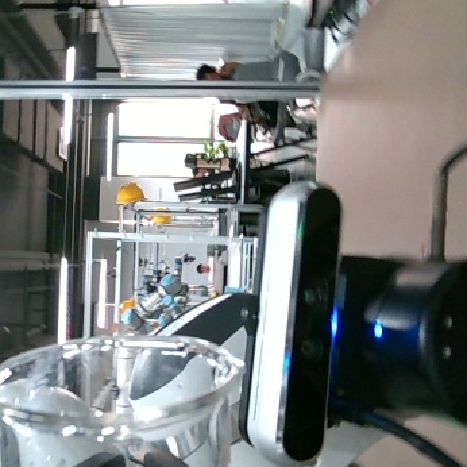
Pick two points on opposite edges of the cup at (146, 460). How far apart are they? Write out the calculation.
Actual size ≈ 4.6 cm
Endpoints: (1, 462), (228, 459)
Size in pixels = √((228 - 1)² + (462 - 459)²) = 227 px
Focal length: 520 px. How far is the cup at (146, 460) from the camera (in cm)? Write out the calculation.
Distance from the camera = focal length · actual size / size in pixels = 520 · 4.6 / 227 = 10.5 cm
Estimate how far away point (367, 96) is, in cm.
99.8
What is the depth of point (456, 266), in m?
0.215
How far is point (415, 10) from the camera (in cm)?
78.6
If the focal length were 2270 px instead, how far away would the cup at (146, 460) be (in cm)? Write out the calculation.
Distance from the camera = focal length · actual size / size in pixels = 2270 · 4.6 / 227 = 46.0 cm
